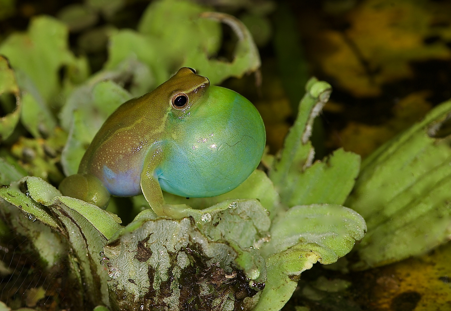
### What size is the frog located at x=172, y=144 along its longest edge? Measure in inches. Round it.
1 inch

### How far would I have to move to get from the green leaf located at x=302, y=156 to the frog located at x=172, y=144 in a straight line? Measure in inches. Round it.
1 inch

